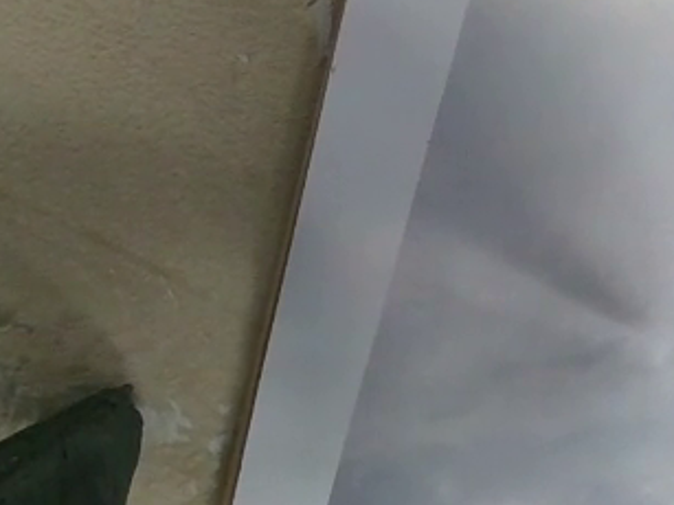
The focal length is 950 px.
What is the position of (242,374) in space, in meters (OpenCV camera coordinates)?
(-0.014, 0.019, 0.154)

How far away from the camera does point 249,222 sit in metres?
0.140

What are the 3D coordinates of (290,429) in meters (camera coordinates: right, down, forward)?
(-0.007, 0.029, 0.158)

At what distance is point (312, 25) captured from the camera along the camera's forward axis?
125 mm

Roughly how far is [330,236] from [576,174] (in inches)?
1.50

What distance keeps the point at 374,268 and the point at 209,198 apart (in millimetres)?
26

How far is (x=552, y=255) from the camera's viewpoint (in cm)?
14.7

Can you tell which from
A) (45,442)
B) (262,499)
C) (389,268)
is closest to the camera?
(45,442)

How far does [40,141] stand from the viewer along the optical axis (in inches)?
5.06

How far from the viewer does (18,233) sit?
13.5cm

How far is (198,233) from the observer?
13.9 cm

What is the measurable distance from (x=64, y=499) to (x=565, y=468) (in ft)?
0.304

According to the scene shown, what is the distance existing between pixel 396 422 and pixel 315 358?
0.021 meters

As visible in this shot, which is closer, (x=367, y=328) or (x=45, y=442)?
(x=45, y=442)

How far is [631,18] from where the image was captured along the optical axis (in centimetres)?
12.8

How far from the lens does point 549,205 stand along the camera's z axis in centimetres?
14.2

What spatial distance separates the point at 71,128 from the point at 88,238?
0.055ft

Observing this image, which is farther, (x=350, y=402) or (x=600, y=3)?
(x=350, y=402)

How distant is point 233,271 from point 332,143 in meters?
0.026

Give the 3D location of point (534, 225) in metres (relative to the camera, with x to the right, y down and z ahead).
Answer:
(0.031, -0.004, 0.144)

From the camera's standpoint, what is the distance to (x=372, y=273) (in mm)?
144

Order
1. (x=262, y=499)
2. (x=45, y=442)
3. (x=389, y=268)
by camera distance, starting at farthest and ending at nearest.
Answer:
(x=262, y=499) > (x=389, y=268) > (x=45, y=442)

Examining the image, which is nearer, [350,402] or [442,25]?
[442,25]
